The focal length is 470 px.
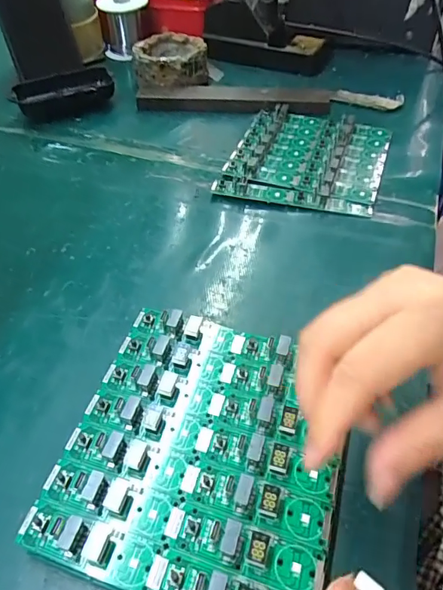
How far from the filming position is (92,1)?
0.571 metres

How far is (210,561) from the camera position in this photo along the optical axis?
214mm

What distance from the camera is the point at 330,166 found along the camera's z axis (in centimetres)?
41.9

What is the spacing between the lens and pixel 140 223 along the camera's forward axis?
39.3 cm

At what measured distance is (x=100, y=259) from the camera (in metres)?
0.365

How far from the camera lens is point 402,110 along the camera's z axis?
51.2 centimetres

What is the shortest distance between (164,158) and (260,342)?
243mm

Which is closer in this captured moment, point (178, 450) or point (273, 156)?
point (178, 450)

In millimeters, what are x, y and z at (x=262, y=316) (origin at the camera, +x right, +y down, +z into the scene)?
(28, 15, 329)

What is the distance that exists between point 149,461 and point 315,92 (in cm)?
43.2

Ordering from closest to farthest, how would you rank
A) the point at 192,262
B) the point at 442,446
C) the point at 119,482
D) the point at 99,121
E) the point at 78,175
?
the point at 442,446
the point at 119,482
the point at 192,262
the point at 78,175
the point at 99,121

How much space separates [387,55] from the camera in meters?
0.602

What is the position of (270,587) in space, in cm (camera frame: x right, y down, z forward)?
(2.1, 12.8, 20.8)

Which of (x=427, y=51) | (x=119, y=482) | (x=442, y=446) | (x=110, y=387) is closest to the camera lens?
(x=442, y=446)

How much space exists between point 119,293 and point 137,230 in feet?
0.231

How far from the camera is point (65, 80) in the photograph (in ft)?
1.717

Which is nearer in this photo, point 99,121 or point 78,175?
point 78,175

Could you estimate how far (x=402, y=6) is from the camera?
0.595 meters

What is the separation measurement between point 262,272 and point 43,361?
167mm

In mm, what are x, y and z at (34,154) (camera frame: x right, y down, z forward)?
(-190, -143, 463)

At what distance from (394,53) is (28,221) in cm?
49.9

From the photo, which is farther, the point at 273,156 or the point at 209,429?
the point at 273,156

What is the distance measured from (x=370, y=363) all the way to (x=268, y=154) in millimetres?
317
